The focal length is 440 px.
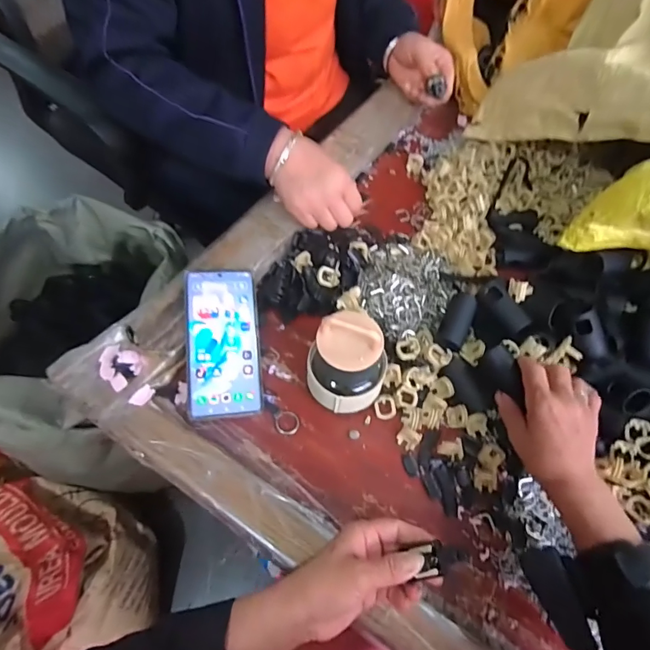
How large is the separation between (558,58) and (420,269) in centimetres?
30.2

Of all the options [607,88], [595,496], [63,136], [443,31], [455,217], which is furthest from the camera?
[63,136]

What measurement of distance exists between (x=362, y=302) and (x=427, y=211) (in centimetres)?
18.9

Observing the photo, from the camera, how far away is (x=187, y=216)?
861 mm

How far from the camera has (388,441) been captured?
455 millimetres

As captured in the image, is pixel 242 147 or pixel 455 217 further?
pixel 455 217

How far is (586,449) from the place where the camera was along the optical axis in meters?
0.369

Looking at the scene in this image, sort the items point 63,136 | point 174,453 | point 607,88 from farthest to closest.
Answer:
1. point 63,136
2. point 607,88
3. point 174,453

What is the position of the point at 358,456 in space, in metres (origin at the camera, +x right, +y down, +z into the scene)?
(0.036, 0.136, 0.450)

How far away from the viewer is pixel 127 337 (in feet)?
1.590

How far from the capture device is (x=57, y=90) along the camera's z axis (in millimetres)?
654

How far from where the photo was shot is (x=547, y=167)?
1.915 ft

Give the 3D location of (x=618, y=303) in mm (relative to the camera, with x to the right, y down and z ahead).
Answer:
(310, -23, 453)

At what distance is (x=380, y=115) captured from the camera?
65.0cm

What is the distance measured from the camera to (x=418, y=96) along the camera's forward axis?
2.055 feet

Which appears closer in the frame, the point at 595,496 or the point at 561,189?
the point at 595,496

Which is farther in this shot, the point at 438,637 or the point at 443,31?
the point at 443,31

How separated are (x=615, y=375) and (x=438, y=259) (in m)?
0.238

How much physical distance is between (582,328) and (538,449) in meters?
0.144

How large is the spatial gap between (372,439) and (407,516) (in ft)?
0.264

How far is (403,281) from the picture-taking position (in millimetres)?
527

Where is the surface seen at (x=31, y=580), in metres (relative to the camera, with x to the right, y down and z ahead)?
(-0.435, 0.380, 0.662)

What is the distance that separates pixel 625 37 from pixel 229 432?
0.636m
